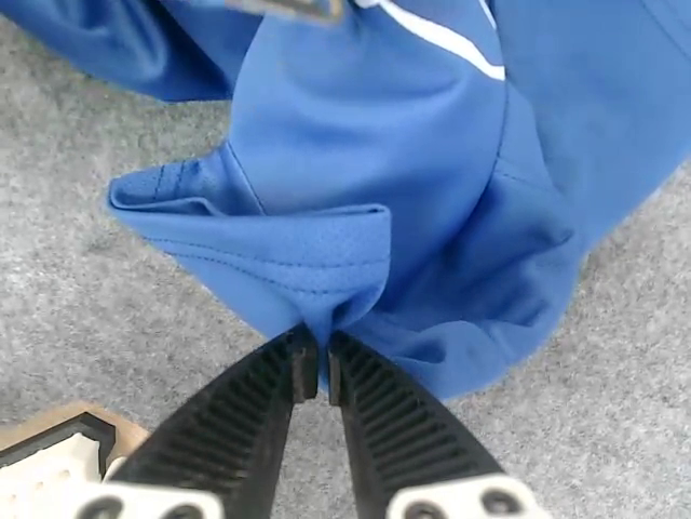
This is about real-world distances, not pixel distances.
The segment joining point (203, 357) and point (26, 130) has a length of 10 centimetres.
Looking through the camera, point (591, 496) is about 24 centimetres away.
From the lens, point (218, 132) is about 17 centimetres away.
Measured from the camera, point (203, 357) is 19 centimetres away.
Looking at point (93, 80) and point (127, 429), the one further back is point (127, 429).
The camera depth at point (26, 130) is 16 centimetres.
